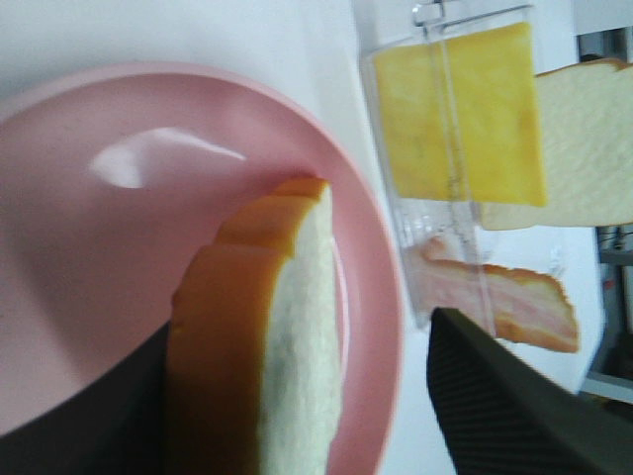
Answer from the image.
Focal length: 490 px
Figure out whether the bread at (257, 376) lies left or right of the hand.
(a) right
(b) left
b
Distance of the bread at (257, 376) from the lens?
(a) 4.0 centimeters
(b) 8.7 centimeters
b
